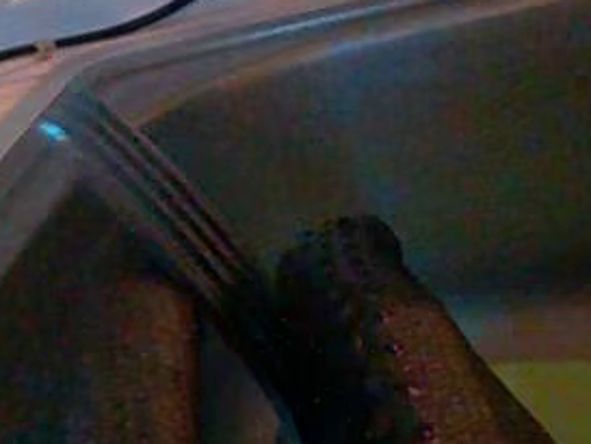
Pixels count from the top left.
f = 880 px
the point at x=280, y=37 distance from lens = 40 cm
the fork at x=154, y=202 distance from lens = 8 cm
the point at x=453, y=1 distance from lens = 39 cm
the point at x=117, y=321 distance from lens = 7 cm
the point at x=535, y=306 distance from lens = 42 cm
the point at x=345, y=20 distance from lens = 40 cm
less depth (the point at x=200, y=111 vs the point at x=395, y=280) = the point at x=395, y=280
